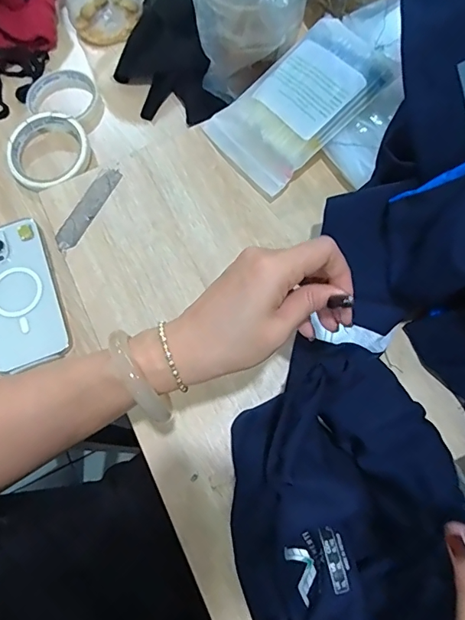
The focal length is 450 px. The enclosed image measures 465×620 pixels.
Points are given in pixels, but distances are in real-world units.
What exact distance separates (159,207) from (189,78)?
20.4 cm

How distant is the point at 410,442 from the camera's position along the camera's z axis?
30.6 cm

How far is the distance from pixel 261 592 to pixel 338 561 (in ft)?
0.187

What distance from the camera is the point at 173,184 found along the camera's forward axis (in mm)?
470

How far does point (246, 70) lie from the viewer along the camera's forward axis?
0.485 metres

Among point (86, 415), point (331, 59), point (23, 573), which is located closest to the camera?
point (86, 415)

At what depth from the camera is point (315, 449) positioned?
31.9 centimetres

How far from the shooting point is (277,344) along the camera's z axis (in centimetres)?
28.3

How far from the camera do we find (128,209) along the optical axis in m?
0.462

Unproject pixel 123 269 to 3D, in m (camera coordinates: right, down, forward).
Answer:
(-0.106, -0.040, 0.439)

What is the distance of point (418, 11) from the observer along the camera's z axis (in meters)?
0.341

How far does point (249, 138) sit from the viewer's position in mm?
452

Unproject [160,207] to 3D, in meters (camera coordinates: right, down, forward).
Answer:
(-0.074, -0.105, 0.459)

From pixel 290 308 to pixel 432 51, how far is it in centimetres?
22.6

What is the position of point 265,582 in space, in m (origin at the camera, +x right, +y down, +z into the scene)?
(0.022, 0.184, 0.305)

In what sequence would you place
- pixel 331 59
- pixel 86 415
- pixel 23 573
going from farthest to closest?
pixel 331 59 > pixel 23 573 > pixel 86 415

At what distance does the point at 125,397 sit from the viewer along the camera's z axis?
287 mm

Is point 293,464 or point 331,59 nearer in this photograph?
point 293,464

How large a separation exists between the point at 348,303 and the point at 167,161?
0.282 metres

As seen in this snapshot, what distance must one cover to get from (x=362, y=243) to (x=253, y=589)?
278mm

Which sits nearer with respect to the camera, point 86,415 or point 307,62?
point 86,415

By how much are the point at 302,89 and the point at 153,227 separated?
0.203m
